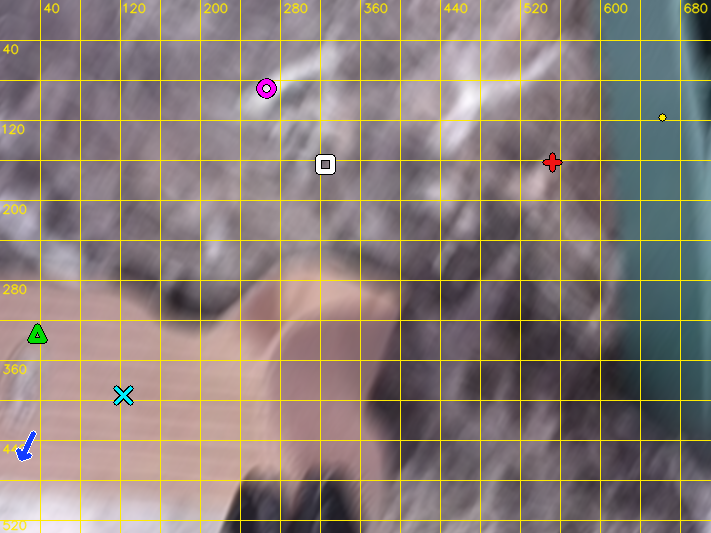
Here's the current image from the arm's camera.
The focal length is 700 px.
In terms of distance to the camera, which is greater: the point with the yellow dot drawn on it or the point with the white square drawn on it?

the point with the white square drawn on it

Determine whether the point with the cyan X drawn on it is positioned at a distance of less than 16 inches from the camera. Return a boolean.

true

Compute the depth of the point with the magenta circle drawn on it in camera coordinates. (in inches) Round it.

10 inches

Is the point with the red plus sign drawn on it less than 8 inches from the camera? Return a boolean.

false

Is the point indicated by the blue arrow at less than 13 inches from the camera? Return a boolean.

true

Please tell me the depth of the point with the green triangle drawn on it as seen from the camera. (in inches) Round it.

9 inches

